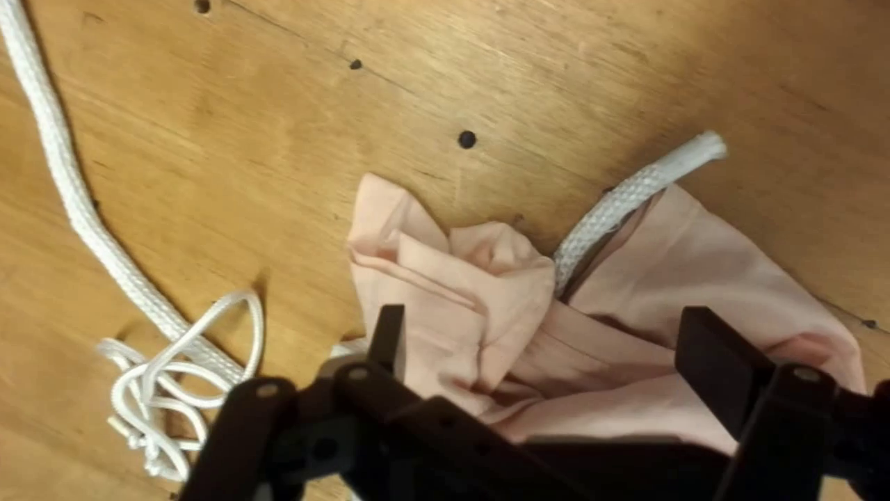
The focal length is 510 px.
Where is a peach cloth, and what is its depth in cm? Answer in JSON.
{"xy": [554, 367], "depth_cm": 24.6}
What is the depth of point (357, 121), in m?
0.272
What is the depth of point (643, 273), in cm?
24.6
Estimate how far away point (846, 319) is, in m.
0.255
